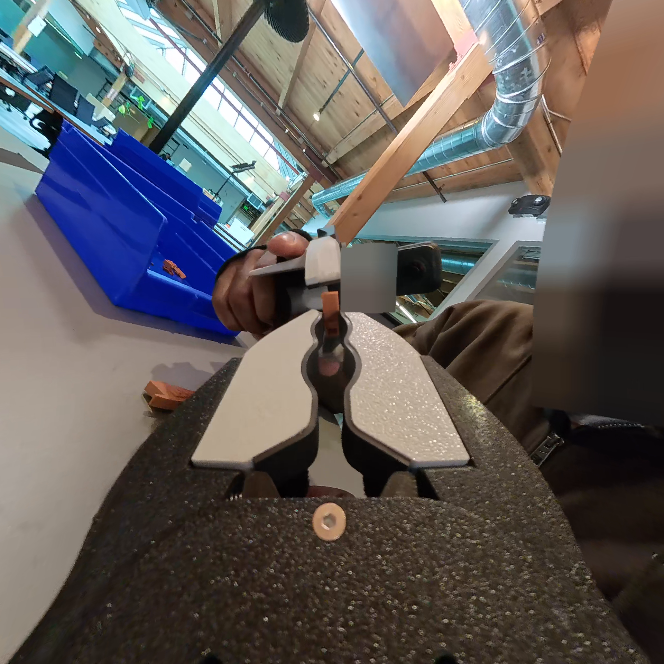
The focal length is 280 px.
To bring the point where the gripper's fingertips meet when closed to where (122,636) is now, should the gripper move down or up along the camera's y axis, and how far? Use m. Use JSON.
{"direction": "down", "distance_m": 0.051}

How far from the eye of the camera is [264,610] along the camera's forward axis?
40 mm

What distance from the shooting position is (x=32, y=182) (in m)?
0.401

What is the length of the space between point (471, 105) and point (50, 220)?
346.4 cm

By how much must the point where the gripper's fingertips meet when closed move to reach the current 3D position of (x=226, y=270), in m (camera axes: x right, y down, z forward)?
(-0.092, -0.044, 0.100)

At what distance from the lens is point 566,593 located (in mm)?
44

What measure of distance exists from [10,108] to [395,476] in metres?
6.550

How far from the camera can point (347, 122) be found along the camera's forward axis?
4.404 metres

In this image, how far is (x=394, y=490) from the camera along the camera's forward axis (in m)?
0.057

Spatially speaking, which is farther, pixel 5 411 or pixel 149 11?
pixel 149 11

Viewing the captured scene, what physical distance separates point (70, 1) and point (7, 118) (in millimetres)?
2792

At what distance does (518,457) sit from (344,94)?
5.150 m

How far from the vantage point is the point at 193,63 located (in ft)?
15.898

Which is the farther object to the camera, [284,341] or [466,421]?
[284,341]

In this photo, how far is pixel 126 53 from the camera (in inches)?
186.67

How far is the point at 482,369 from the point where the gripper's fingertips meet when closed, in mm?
271

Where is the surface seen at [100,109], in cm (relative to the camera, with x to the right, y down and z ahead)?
(-394.3, -378.9, 474.4)

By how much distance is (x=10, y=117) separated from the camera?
3489 millimetres

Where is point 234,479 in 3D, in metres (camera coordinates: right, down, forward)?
(-0.021, 0.032, 0.061)

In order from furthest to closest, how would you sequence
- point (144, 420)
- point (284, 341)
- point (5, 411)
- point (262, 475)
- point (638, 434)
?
point (638, 434) > point (144, 420) > point (5, 411) > point (284, 341) > point (262, 475)

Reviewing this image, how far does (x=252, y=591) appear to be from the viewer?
0.137ft

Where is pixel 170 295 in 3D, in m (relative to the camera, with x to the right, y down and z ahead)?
(-0.172, -0.039, 0.296)

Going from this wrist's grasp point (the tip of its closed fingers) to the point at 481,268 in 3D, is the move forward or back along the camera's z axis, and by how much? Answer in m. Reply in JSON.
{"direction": "forward", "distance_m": 2.356}

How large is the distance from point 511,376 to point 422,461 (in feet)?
0.993

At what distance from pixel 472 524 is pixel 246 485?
4.4cm

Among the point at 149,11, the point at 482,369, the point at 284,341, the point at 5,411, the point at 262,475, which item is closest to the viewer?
the point at 262,475

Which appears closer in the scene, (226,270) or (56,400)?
(56,400)
